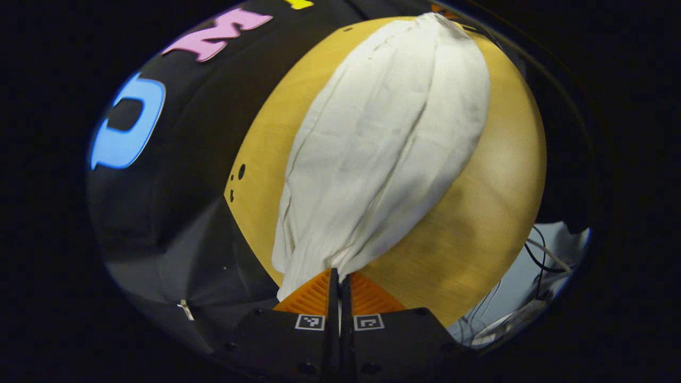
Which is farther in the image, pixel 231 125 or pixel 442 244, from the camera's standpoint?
pixel 231 125

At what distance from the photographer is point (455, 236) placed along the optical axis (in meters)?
0.135

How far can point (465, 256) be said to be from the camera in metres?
0.124

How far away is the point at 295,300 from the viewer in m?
0.093

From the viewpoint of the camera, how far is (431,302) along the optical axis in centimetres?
13.0

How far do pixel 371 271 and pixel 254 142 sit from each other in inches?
19.82

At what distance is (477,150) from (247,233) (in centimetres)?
49.8

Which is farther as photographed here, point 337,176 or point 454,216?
point 337,176

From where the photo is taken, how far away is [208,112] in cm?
35.1

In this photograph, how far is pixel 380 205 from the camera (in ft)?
0.566

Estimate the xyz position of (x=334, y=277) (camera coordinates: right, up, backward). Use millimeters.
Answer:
(-5, -82, -130)

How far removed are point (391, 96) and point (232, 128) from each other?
1.763ft

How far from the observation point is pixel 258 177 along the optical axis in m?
0.391

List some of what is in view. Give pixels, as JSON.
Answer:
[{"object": "pale floor", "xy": [531, 288]}, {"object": "pale yellow wooden counter", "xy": [479, 213]}]

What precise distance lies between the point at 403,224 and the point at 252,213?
0.363 metres

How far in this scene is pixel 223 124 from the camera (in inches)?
16.85

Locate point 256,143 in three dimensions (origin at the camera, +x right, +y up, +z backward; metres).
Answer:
(-0.251, 0.172, -0.447)

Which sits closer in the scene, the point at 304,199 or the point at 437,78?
the point at 437,78
